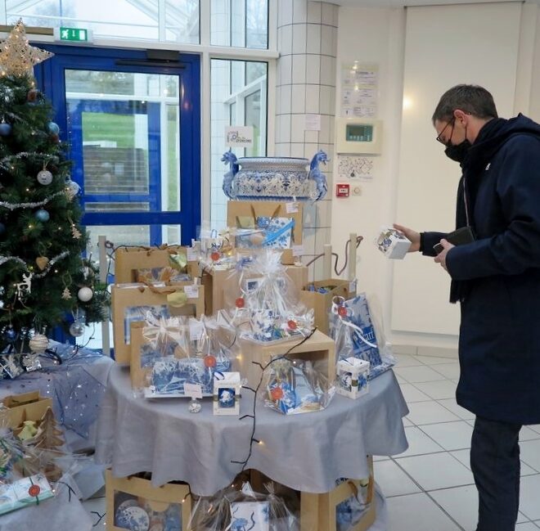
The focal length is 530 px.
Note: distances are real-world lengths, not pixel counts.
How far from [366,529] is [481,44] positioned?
322cm

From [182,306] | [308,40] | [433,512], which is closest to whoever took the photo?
[182,306]

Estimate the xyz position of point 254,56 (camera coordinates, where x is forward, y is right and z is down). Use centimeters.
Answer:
(393, -12, -154)

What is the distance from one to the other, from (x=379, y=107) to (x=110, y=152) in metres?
2.00

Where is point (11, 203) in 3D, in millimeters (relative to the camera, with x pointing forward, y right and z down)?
(2203, -1067, -257)

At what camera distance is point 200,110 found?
3973mm

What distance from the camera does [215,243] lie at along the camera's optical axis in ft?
7.09

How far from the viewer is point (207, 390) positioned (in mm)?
1594

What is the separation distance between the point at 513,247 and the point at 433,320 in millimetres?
2611

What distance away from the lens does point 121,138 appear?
3.93 metres

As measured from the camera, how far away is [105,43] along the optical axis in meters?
3.66

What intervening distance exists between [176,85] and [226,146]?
1.89 ft

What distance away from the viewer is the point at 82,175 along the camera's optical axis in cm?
386

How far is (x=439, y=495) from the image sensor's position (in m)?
2.30

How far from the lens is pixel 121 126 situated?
3.92m

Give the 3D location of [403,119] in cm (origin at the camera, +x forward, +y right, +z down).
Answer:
(383, 96, -105)

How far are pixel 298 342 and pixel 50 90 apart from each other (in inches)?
117

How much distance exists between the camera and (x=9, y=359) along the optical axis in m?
2.31

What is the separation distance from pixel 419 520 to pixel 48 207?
6.65ft

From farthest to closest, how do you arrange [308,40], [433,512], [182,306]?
[308,40] → [433,512] → [182,306]

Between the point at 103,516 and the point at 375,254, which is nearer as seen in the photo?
the point at 103,516

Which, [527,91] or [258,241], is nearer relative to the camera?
[258,241]

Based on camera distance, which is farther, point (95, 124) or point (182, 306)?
point (95, 124)
